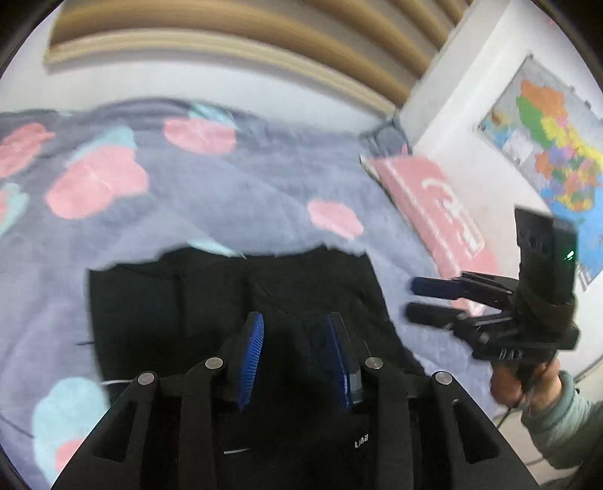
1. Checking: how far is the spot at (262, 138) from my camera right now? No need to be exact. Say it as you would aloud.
sixty-five centimetres
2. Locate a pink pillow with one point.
(433, 215)
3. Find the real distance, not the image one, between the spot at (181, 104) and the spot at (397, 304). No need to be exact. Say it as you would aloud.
eighty-two centimetres
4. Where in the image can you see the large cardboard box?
no large cardboard box in view
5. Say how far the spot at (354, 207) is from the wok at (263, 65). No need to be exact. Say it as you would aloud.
not in this picture
